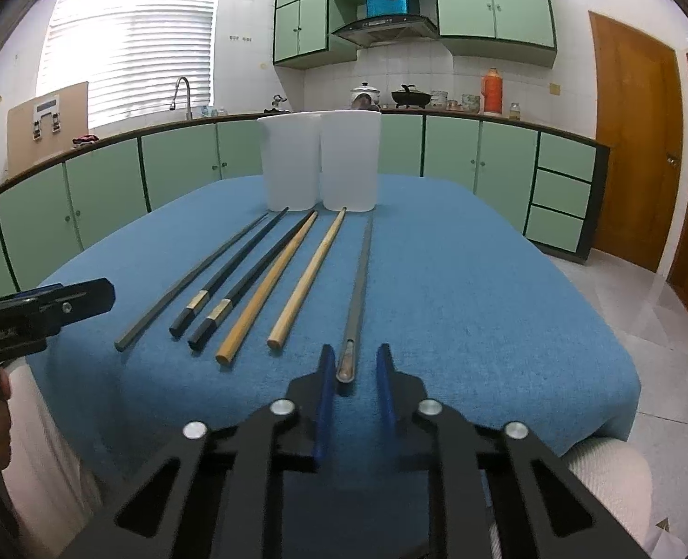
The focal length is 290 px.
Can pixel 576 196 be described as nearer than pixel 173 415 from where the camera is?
No

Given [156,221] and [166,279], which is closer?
[166,279]

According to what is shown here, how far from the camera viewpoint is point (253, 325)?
15.4cm

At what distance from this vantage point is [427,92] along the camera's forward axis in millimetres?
1887

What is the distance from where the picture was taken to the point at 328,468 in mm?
87

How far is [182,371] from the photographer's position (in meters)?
0.121

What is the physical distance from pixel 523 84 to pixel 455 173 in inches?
40.05

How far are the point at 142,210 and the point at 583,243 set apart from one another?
252.0 cm

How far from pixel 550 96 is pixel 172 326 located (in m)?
2.423

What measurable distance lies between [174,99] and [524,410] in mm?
2053

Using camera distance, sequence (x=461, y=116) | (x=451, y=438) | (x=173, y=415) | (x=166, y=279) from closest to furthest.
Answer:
1. (x=451, y=438)
2. (x=173, y=415)
3. (x=166, y=279)
4. (x=461, y=116)

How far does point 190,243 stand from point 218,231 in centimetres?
3.7

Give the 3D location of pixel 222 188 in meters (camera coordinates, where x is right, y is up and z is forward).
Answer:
(-0.251, 0.188, 0.532)

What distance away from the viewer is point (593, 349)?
12.0cm

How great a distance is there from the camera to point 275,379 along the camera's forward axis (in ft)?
0.394

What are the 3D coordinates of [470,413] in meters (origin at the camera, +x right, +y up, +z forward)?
(0.051, -0.055, 0.100)

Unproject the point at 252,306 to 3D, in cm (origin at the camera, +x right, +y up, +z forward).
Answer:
(-5.4, -1.5, 16.2)

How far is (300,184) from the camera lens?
0.337 meters

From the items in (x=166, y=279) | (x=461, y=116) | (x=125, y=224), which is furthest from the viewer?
(x=461, y=116)

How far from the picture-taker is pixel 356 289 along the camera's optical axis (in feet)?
0.587

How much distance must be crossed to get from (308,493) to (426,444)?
5.2cm

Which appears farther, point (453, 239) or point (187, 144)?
point (187, 144)

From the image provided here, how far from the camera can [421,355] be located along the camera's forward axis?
13.1 cm
